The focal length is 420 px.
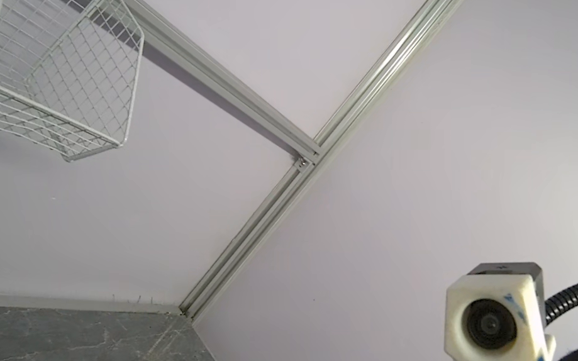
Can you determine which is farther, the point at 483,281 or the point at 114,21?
the point at 114,21

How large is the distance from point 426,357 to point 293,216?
1.200 feet

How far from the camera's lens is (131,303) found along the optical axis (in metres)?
0.832

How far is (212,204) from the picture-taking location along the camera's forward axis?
2.664 feet

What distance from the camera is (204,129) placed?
716mm

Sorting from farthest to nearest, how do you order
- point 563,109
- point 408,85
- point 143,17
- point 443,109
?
point 408,85 > point 443,109 > point 563,109 > point 143,17

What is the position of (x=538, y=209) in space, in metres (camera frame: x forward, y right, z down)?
(0.632, 0.413, 0.041)

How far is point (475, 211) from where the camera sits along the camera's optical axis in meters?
0.685

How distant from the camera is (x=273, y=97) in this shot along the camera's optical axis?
0.730 m

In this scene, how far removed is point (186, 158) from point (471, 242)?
478 mm

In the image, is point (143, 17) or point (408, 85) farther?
point (408, 85)

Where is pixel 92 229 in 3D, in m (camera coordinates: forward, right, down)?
(0.700, -0.270, 0.072)

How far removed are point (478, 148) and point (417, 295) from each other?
0.269m

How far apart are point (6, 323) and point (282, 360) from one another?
39.5 centimetres

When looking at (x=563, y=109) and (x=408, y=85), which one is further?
(x=408, y=85)

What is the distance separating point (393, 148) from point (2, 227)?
0.578 meters

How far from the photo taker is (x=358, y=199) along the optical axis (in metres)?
0.807

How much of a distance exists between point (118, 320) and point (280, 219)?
0.316 meters

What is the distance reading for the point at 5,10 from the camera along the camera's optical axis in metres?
0.501

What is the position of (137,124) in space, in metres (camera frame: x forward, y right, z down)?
(0.651, -0.190, -0.063)

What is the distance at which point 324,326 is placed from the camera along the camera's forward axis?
2.510 ft

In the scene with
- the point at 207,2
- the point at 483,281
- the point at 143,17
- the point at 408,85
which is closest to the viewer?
the point at 483,281

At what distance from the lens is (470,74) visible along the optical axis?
0.759 metres
